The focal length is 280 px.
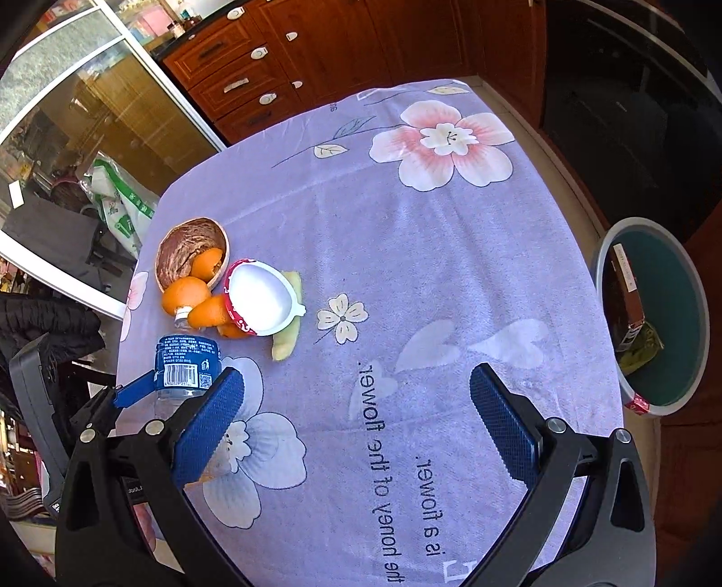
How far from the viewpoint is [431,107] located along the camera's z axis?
288 millimetres

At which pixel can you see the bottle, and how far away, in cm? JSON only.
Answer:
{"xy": [187, 365], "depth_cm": 18.5}

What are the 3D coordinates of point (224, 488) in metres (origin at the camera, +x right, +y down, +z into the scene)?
(-0.123, 0.182, 0.185)

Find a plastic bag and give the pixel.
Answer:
[121,203]

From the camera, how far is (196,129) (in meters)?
0.943

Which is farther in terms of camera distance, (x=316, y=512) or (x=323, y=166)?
(x=323, y=166)

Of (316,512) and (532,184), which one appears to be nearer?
(316,512)

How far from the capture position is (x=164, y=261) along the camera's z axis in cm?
27.0

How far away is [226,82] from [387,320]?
1.243 metres

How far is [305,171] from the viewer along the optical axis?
30.2 centimetres

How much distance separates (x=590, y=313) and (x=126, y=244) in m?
1.369

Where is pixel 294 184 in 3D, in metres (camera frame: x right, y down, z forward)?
(-0.073, -0.123, 0.298)

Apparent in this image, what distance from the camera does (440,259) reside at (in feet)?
0.693

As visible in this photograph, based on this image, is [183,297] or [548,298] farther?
[183,297]

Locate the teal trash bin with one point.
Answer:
(654, 316)

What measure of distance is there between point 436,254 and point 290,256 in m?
0.134

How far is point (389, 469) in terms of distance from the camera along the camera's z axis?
16.2cm

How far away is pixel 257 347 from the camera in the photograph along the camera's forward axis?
231mm

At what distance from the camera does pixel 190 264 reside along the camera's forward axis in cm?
29.0

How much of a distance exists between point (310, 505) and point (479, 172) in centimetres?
32.5
